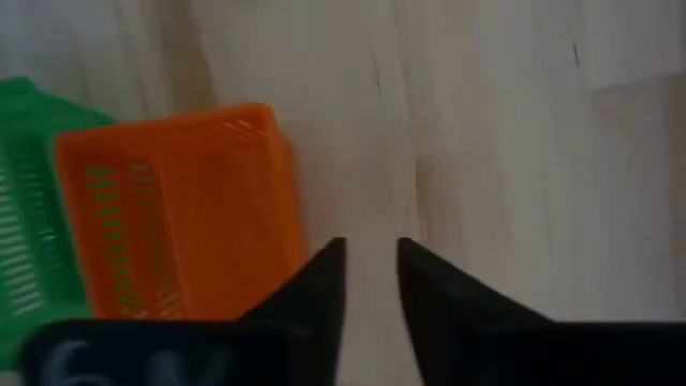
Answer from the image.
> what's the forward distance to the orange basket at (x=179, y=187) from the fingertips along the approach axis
10 cm in the pointing direction.
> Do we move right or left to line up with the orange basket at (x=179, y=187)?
The answer is left.
